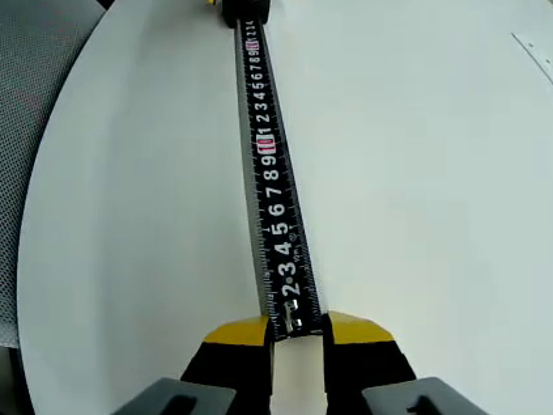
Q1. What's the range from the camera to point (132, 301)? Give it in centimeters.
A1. about 13.7 centimeters

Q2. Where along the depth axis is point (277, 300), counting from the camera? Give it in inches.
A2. about 4.9 inches

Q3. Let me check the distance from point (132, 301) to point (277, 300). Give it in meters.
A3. about 0.084 meters

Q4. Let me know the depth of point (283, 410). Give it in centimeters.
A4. about 11.4 centimeters

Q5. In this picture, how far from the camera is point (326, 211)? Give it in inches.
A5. about 6.0 inches

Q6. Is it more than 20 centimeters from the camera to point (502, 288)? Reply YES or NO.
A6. NO

